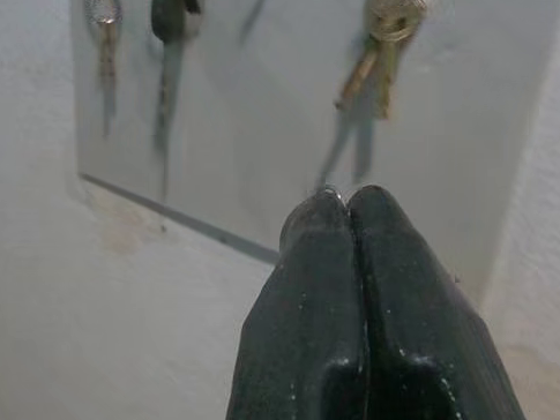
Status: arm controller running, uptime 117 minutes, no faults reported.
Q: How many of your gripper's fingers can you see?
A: I can see two gripper fingers.
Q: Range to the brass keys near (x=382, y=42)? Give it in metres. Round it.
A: 0.19 metres
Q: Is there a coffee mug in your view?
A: No, there isn't.
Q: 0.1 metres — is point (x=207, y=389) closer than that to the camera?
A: no
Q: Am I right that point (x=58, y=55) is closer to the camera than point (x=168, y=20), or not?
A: no
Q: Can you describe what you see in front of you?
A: I see a pale, flat panel against a whitish wall, with several keys hanging in front of it and casting shadows. Some keys look brass-coloured, and one has a dark head. My dark gripper fingers reach up from the bottom of the view.
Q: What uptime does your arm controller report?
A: My arm controller reports an uptime of 117 minutes.
